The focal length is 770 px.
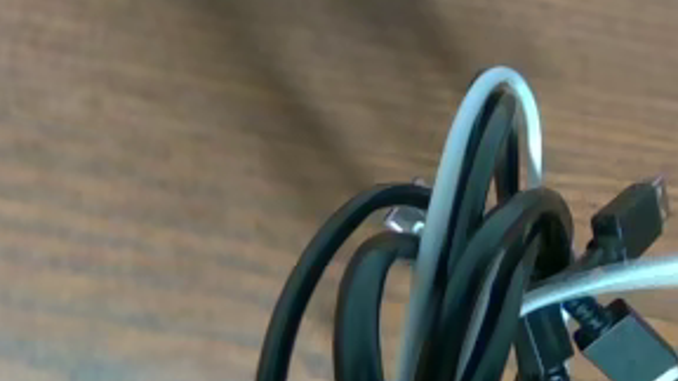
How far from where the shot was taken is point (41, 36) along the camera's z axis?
0.268 metres

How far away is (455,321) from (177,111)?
0.649 feet

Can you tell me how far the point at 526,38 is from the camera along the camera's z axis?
315 mm

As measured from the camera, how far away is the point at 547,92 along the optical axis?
31.6 centimetres

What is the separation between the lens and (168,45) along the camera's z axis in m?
0.278

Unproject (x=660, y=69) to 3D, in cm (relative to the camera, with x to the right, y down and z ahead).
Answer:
(14.3, -5.4, 33.1)

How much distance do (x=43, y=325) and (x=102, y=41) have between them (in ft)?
0.321

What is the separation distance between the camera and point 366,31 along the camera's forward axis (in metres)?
0.298

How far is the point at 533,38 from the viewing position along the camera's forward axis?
31.6 centimetres

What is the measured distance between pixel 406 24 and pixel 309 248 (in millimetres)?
97

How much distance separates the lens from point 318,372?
28.0 cm

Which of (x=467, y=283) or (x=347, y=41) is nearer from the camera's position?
(x=467, y=283)

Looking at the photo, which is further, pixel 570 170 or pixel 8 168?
pixel 570 170

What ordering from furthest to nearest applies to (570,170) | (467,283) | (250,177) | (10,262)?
(570,170) → (250,177) → (10,262) → (467,283)

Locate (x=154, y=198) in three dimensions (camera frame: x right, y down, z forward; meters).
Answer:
(-0.063, 0.003, 0.272)

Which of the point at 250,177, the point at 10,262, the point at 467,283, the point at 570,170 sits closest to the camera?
the point at 467,283

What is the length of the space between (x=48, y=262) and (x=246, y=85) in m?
0.091

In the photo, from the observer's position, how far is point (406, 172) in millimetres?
296

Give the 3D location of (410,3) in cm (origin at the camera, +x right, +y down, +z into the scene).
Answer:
(2.9, -7.3, 30.4)

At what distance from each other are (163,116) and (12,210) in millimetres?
58

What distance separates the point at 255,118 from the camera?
0.930ft

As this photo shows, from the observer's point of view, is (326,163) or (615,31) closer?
(326,163)
